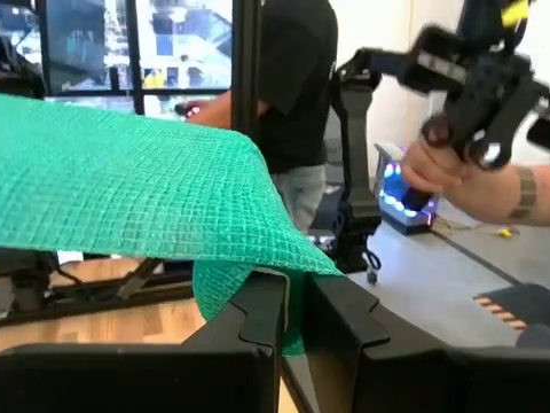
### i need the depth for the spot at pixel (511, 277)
243.1 cm

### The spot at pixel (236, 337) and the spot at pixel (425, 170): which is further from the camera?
the spot at pixel (425, 170)

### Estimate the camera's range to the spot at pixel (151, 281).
71.1 cm

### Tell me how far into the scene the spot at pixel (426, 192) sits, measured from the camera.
40.7 cm

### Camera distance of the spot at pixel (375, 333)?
6.3 cm

